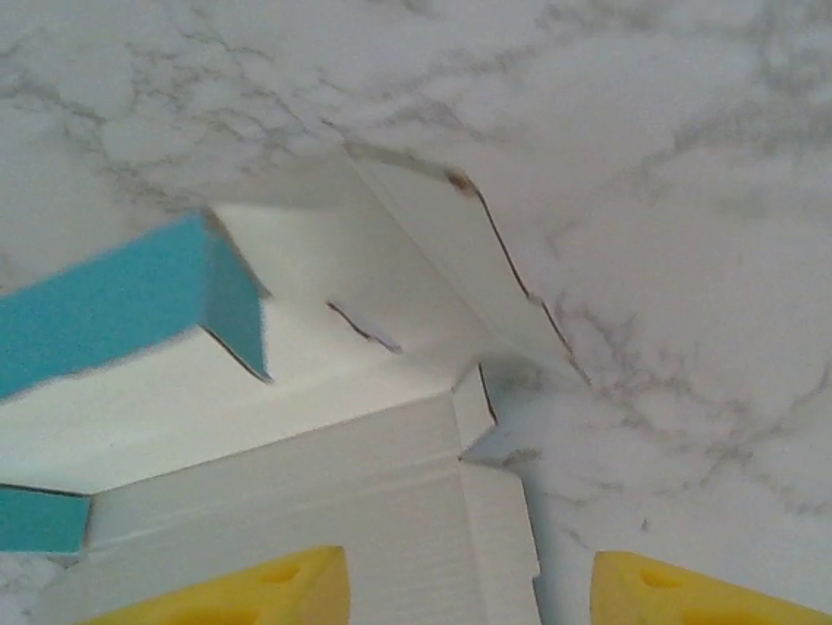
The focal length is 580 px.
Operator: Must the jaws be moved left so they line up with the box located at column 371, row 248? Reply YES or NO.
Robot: YES
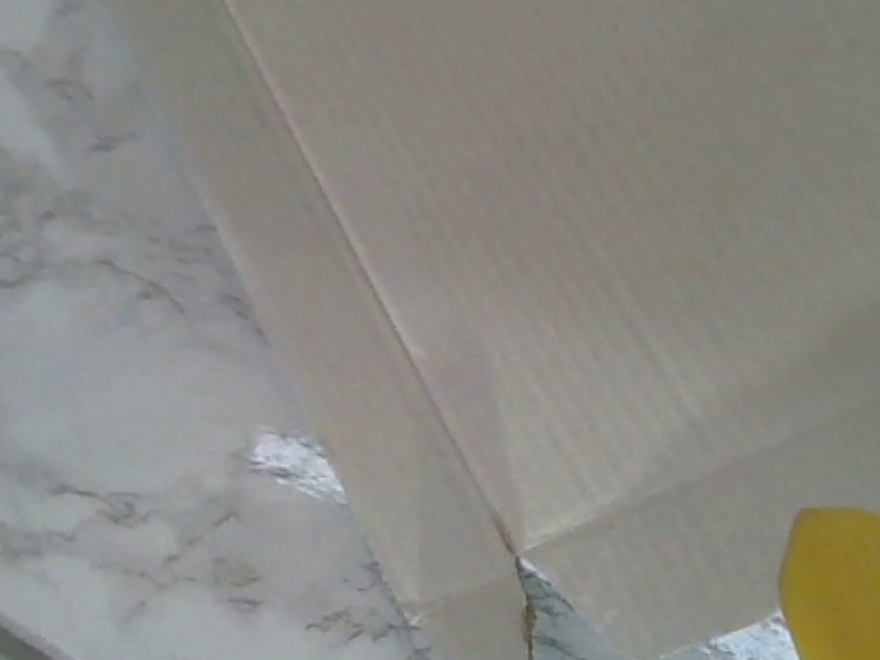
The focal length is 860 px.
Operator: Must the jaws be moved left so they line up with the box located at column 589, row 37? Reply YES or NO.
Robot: NO
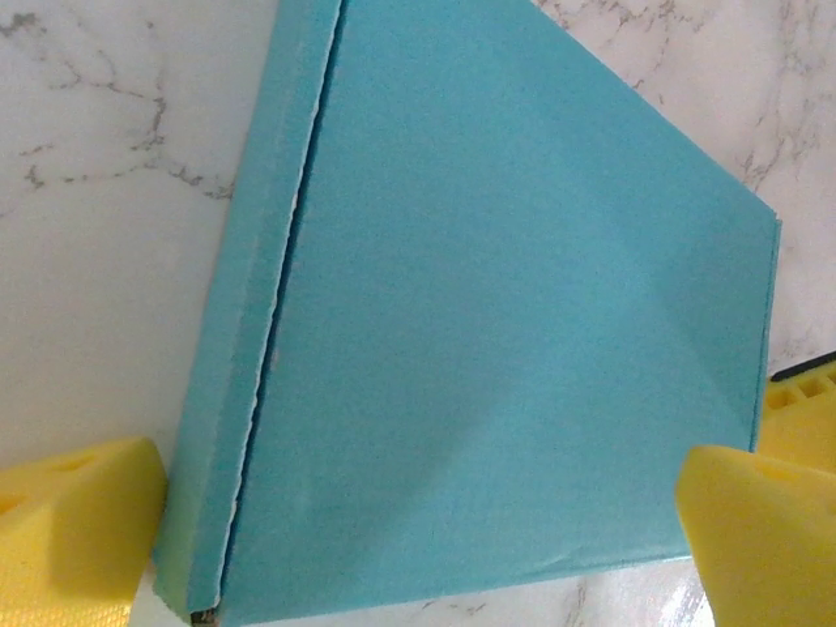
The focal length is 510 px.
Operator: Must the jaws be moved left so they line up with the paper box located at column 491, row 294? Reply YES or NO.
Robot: NO
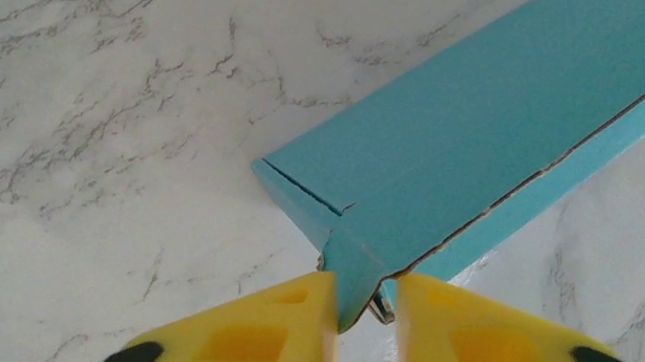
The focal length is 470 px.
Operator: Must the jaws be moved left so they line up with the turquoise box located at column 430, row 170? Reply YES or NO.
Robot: NO
